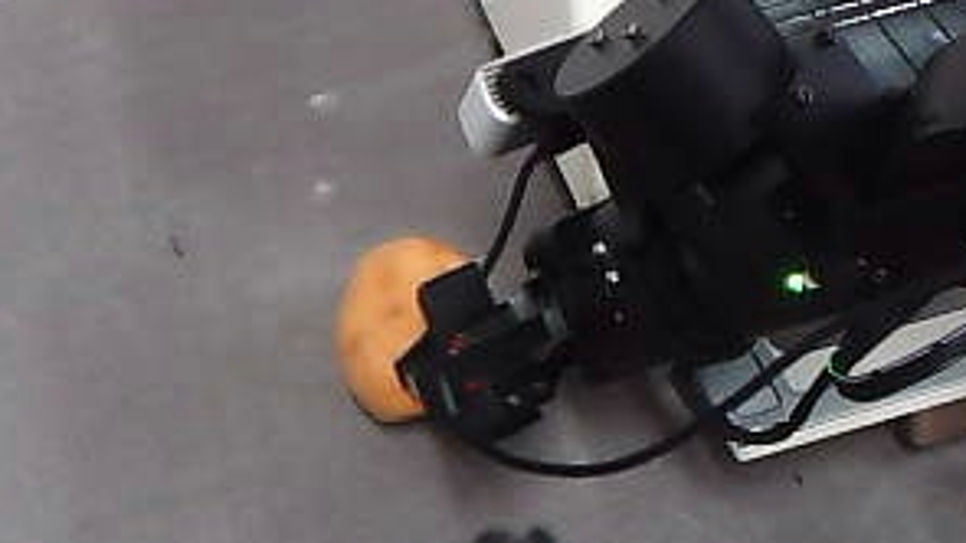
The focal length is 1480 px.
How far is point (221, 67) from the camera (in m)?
0.82
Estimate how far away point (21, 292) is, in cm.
70.5
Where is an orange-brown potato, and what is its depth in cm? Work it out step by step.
Position in the image: (374, 318)
Edge pixels: (365, 409), (416, 237)
Size in the image = sqrt((416 - 365)^2 + (409 - 237)^2) = 179 px
Actual size ≈ 7.5 cm
Depth = focal length * actual size / size in the image = 1480 * 7.5 / 179 = 62.0 cm
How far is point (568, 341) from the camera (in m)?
0.51
